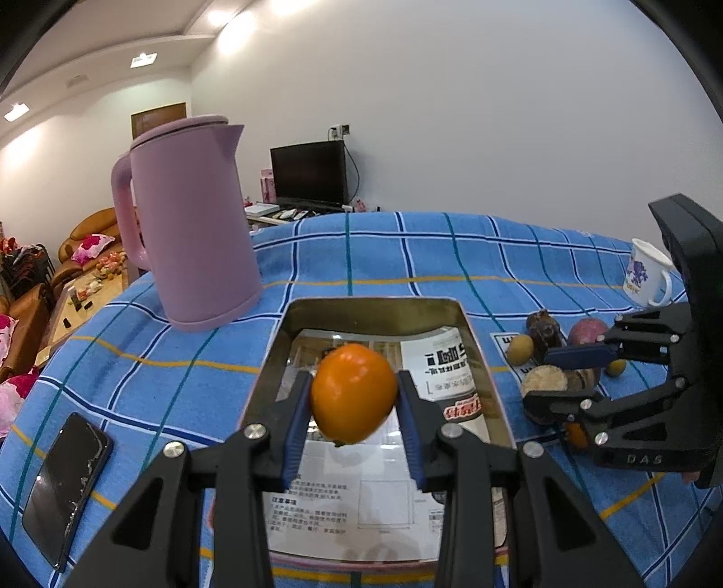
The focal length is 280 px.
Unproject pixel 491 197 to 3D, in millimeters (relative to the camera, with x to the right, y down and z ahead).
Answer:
(714, -579, 1225)

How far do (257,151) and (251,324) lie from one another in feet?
8.571

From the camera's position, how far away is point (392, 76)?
3.858 ft

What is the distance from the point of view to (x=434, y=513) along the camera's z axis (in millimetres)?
125

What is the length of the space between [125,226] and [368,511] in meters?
0.400

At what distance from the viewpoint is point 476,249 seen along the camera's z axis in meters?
0.375

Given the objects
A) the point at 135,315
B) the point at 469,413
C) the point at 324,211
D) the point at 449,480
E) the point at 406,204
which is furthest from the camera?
the point at 324,211

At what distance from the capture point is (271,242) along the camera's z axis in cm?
39.9

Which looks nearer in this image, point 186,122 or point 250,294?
point 186,122

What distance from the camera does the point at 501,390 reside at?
0.650 ft

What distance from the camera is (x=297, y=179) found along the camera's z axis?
1.881 meters

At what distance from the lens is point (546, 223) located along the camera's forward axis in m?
1.081

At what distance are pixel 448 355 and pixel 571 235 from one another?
0.393m

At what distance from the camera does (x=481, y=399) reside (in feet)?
0.559

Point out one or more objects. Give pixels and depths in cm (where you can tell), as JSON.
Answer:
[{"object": "round orange fruit", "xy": [353, 392], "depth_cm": 9.7}, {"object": "open rectangular pink metal tin", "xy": [466, 328], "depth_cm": 20.7}, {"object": "dark phone", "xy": [65, 490]}, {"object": "blue checked tablecloth", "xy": [406, 253], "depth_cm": 36.8}, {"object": "tall pink plastic kettle", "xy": [194, 222], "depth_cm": 23.2}, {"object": "printed paper sheet", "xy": [445, 369], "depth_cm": 21.7}]

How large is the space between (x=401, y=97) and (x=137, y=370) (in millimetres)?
1708

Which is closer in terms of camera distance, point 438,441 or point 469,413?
point 438,441

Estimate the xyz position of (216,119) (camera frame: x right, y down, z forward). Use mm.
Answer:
(-138, -191, 204)
